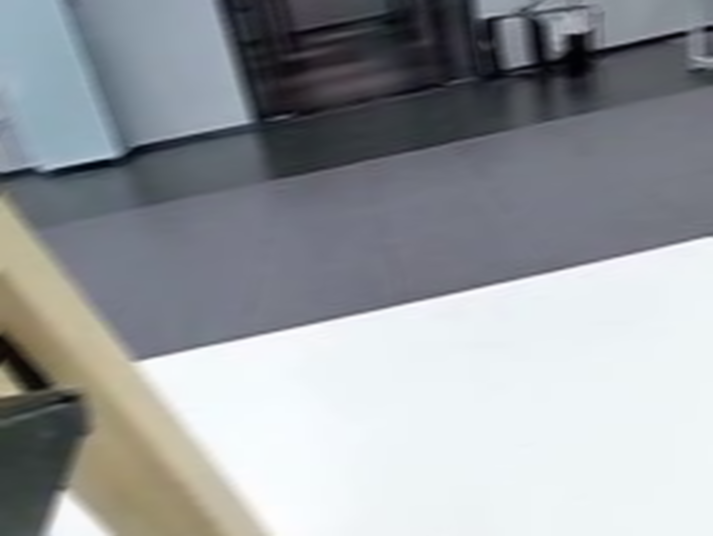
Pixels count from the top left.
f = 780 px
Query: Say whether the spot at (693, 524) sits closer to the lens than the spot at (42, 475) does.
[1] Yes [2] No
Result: [2] No
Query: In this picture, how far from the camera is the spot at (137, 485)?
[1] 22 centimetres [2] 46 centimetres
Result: [1] 22 centimetres
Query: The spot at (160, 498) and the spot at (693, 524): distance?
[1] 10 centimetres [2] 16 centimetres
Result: [2] 16 centimetres
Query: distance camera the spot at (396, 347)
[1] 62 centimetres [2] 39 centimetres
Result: [2] 39 centimetres
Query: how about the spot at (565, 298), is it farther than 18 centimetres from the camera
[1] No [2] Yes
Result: [2] Yes
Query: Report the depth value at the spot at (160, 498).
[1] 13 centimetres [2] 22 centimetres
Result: [2] 22 centimetres
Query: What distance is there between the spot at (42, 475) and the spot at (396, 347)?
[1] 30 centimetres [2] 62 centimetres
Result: [1] 30 centimetres
